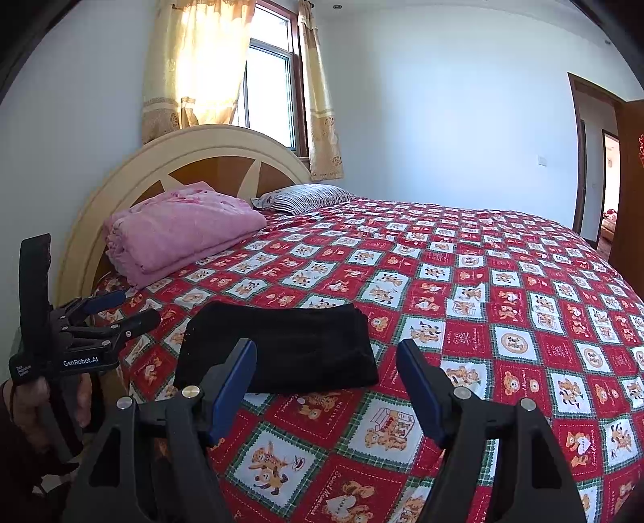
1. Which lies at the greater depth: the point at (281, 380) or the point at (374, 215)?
the point at (374, 215)
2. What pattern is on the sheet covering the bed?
It has a red and white checked pattern with little cartoon animals in the squares.
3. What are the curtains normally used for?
Curtains are normally used to block light and give privacy at a window.
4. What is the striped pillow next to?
The striped pillow is next to a folded pink blanket on the bed.
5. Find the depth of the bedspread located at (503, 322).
approx. 36.2 cm
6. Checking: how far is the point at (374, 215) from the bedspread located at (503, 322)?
approx. 85.6 cm
